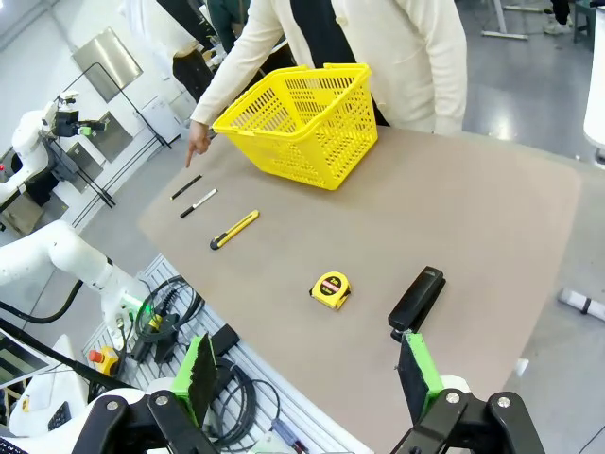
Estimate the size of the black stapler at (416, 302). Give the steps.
True size ≈ 12.2 cm
Edge pixels: (393, 338), (438, 269)
Size in pixels = √((438 - 393)² + (338 - 269)²) = 82 px
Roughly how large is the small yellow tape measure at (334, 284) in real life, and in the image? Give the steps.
True size ≈ 6.0 cm
Edge pixels: (322, 302), (342, 274)
Size in pixels = √((342 - 322)² + (302 - 274)²) = 34 px
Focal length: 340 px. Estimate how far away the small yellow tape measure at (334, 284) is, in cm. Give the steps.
Distance from the camera = focal length · true size / size in pixels = 340 · 6.0 / 34 = 60.0 cm
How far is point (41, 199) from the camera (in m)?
3.270
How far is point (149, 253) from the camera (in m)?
2.734
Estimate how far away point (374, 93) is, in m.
0.805
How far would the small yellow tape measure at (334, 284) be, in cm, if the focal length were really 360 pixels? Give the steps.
Distance from the camera = focal length · true size / size in pixels = 360 · 6.0 / 34 = 63.5 cm
